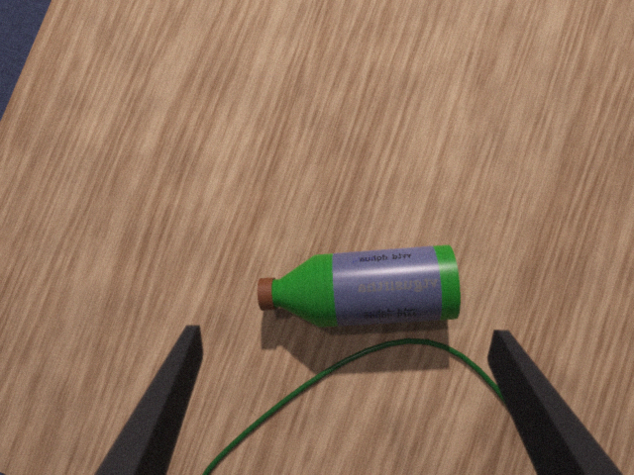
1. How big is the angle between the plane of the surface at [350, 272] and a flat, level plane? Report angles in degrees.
Approx. 24 deg
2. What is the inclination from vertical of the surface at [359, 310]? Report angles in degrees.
Approx. 54 deg
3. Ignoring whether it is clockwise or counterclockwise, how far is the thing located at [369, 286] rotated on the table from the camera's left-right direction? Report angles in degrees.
Approx. 4 deg
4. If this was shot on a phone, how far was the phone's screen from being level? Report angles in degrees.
Approx. 9 deg
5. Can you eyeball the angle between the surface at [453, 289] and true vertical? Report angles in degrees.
Approx. 78 deg
